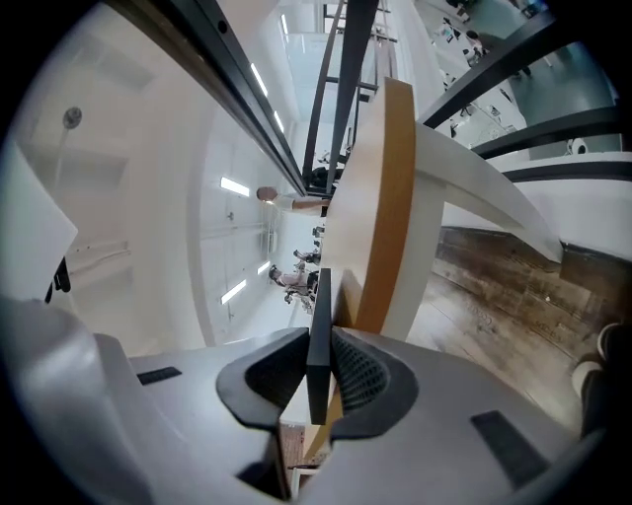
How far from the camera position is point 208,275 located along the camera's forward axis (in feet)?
9.66

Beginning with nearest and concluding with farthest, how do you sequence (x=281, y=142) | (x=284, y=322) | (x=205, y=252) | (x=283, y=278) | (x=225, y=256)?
(x=281, y=142)
(x=283, y=278)
(x=205, y=252)
(x=225, y=256)
(x=284, y=322)

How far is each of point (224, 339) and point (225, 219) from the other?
318.0 centimetres

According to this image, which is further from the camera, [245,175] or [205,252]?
[245,175]

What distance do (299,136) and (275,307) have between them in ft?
20.34

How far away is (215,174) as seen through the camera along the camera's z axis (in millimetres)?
2644

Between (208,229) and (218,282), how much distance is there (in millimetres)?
1348

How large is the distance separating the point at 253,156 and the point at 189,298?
13.869ft

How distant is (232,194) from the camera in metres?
3.41

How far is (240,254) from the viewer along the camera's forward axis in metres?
4.14

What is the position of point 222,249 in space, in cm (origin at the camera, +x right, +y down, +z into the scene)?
(-241.0, -10.6, 336.1)

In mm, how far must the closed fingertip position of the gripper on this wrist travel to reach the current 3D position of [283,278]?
2228

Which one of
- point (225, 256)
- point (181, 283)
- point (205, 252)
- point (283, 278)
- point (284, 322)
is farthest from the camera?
point (284, 322)

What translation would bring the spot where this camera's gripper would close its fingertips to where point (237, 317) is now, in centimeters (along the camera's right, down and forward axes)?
(-243.1, 186.1, 384.3)

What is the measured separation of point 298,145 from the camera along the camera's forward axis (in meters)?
4.71

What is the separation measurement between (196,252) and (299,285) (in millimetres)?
1478

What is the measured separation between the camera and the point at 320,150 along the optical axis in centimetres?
469.9

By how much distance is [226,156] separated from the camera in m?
2.79

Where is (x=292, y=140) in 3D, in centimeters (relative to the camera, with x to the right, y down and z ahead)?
(-95.7, -412.1, 465.2)

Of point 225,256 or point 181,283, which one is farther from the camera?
point 225,256

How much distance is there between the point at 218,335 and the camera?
10.122 feet

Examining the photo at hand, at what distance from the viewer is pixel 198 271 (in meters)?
1.47

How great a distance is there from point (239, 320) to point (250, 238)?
2582 mm

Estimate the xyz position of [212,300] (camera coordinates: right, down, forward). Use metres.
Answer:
(-2.536, 1.127, 3.044)

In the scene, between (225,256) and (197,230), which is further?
(225,256)

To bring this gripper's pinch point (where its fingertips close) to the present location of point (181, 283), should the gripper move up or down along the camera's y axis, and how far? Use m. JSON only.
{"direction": "down", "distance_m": 0.298}
